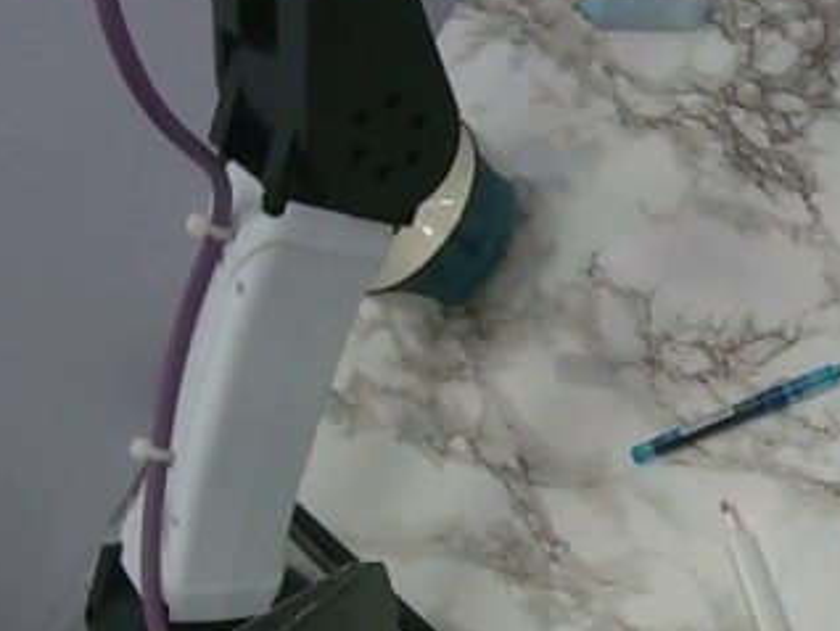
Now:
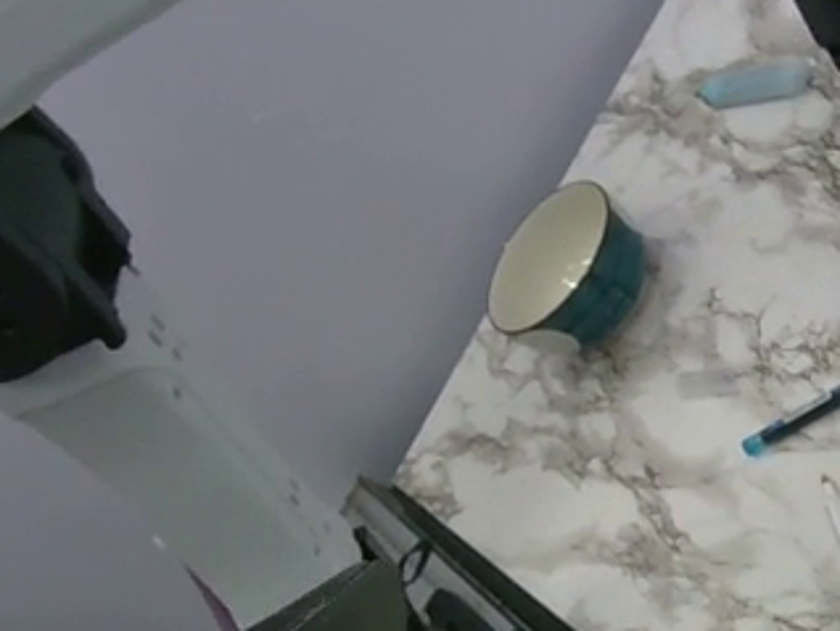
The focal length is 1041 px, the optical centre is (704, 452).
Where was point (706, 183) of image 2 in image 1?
[586, 120]
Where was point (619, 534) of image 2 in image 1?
[489, 531]
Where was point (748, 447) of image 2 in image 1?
[638, 454]
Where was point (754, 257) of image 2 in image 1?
[642, 223]
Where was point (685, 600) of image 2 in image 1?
[566, 619]
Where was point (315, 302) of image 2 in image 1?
[113, 219]
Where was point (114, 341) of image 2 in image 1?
moved
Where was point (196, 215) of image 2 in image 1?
out of view
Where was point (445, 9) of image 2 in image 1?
out of view
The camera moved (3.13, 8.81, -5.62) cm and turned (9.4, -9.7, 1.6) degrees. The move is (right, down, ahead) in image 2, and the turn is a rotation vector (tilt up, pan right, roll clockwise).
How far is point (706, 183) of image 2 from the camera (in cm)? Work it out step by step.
In image 1: (586, 120)
Lens distortion: small
With the camera's turn undone = (586, 120) rotated by (-9.4, 9.7, -1.6) degrees = (758, 303)
Shift in y = 303 - 183 = 120 px
Pixels from centre = 303 - 452 = -149 px
Depth = (focal length × move down - pixels from centre × move ahead) / shift = (1041 × 8.81 - (-149) × (-5.62)) / 120 = (9171.21 - 837.38) / 120 = 8333.83 / 120 = 69.4 cm
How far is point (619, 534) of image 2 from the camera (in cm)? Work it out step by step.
In image 1: (489, 531)
Lens distortion: small
With the camera's turn undone = (489, 531) rotated by (-9.4, 9.7, -1.6) degrees = (670, 707)
Shift in y = 707 - 534 = 173 px
Pixels from centre = 707 - 452 = 255 px
Depth = (focal length × move down - pixels from centre × move ahead) / shift = (1041 × 8.81 - 255 × (-5.62)) / 173 = (9171.21 - (-1433.1)) / 173 = 10604.31 / 173 = 61.3 cm
